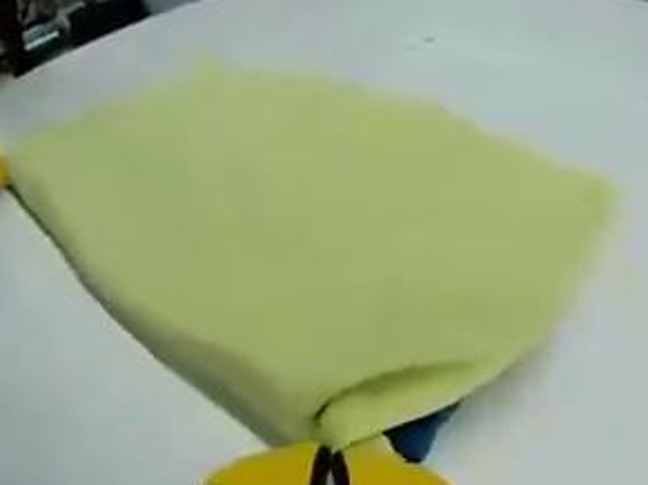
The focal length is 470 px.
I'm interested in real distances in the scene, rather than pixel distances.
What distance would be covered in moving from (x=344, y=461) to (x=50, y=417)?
0.404ft

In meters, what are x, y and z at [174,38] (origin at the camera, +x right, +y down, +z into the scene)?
(-0.189, -0.257, 0.533)

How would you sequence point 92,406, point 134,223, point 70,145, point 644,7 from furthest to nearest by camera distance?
point 644,7 > point 70,145 > point 134,223 > point 92,406

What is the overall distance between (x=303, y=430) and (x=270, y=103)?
25.1 cm

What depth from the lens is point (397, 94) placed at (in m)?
0.33

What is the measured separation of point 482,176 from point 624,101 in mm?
205

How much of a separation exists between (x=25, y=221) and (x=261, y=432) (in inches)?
8.35

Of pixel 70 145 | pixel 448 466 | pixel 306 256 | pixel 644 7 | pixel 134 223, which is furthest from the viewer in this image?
pixel 644 7

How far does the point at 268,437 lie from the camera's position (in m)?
0.14

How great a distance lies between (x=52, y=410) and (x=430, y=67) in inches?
14.49

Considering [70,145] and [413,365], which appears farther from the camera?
[70,145]

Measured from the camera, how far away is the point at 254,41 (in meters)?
0.47

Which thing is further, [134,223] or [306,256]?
[134,223]

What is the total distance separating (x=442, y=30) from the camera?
46.4cm

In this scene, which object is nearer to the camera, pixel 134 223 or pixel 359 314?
pixel 359 314

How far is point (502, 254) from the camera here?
185 millimetres

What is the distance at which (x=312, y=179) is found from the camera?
24.3 centimetres

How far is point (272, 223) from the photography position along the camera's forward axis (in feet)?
0.69

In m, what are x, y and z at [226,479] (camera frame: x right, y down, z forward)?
(-0.020, 0.050, 0.088)

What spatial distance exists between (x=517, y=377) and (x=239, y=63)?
1.246ft

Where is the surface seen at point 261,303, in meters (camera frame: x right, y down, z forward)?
(-0.023, 0.023, 0.173)

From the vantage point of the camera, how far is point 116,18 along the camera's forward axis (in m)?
2.19

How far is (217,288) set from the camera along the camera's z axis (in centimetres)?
18.2
